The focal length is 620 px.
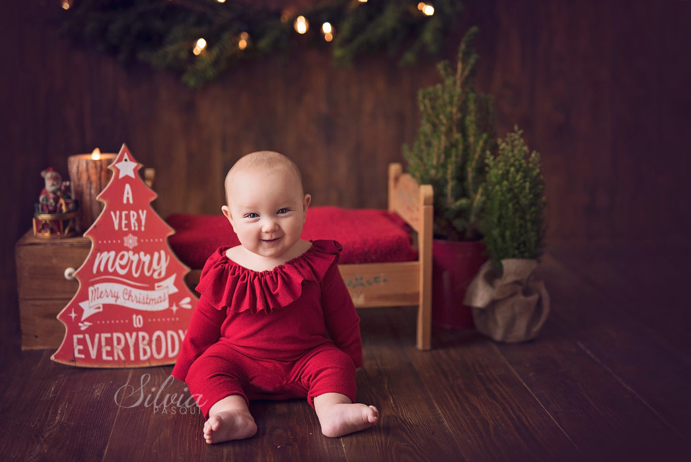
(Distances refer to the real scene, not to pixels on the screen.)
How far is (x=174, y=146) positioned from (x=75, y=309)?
121cm

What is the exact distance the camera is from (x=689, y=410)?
5.32ft

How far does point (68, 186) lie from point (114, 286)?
529mm

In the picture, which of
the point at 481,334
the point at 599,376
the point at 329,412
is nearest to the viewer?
the point at 329,412

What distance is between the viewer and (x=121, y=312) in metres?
1.86

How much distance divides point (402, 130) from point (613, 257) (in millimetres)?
1187

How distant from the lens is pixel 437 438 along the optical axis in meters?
1.50

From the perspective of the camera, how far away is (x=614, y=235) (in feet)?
10.5

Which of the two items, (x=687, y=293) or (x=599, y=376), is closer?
(x=599, y=376)

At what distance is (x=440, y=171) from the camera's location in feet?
7.06

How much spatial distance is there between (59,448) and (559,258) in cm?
234

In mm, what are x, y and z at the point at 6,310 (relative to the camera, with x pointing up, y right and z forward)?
(-297, -1268, 2318)

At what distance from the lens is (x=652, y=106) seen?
3.07 meters

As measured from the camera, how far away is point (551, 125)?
3.05m

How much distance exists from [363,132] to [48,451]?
1.97 m

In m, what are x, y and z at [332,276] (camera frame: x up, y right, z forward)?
(-0.12, -0.04, 1.68)

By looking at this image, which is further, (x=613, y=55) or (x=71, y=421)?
(x=613, y=55)

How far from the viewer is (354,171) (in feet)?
9.80

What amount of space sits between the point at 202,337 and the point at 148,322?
0.29m

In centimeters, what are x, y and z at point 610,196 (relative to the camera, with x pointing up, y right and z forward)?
(18, 135, 316)

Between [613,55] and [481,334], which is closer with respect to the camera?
[481,334]

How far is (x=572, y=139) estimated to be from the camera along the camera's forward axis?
121 inches

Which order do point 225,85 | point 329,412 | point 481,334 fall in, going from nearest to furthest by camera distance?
point 329,412
point 481,334
point 225,85
